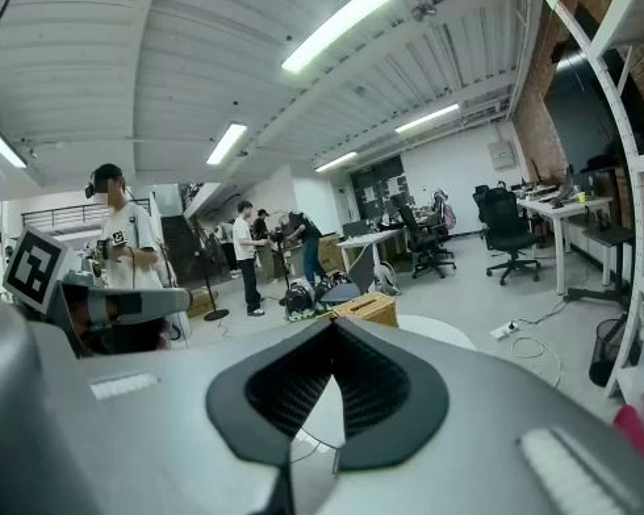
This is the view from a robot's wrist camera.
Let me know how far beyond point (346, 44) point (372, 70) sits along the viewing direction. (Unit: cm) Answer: by 43 centimeters
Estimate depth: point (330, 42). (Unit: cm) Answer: The camera is 100 centimeters from point (330, 42).
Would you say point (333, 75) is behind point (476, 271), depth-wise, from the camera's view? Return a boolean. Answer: False
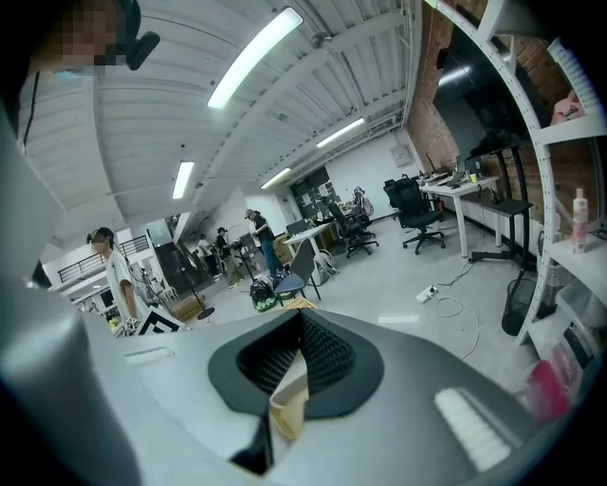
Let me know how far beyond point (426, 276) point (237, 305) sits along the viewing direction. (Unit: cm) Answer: by 124 centimeters
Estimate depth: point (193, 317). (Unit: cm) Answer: The camera is 243 centimeters from point (193, 317).
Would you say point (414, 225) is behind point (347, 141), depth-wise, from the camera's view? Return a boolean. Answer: False
